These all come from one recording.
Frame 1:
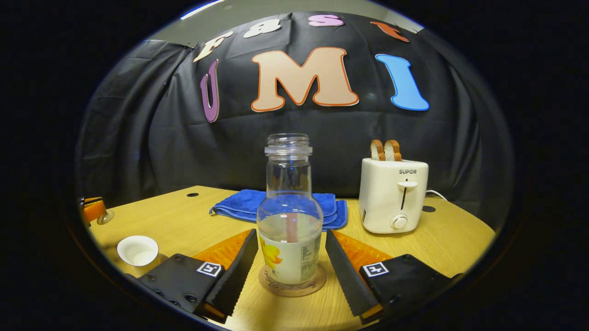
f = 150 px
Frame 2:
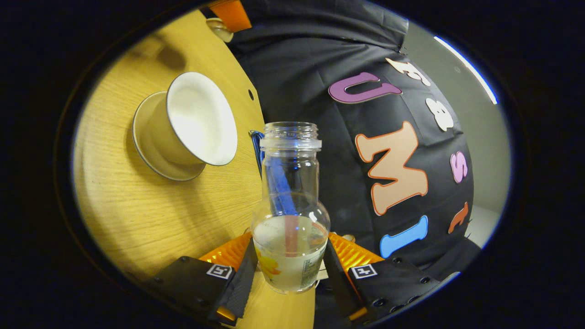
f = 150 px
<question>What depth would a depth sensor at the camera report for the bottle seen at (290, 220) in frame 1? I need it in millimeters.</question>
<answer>107 millimeters.</answer>
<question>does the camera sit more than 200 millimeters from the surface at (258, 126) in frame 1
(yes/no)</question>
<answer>Yes.</answer>
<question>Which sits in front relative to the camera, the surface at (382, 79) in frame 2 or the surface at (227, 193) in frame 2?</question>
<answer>The surface at (227, 193) in frame 2.</answer>
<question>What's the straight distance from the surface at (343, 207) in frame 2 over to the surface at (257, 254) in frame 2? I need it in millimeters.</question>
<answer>486 millimeters.</answer>
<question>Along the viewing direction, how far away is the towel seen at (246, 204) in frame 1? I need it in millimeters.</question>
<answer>404 millimeters.</answer>
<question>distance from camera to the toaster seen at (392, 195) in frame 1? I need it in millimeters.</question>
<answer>217 millimeters.</answer>
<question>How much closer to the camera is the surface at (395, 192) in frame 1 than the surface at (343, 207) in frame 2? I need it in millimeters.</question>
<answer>309 millimeters.</answer>
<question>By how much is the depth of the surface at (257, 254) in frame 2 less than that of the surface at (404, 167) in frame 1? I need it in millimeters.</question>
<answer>102 millimeters.</answer>
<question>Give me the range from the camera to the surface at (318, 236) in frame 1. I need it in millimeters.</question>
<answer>117 millimeters.</answer>
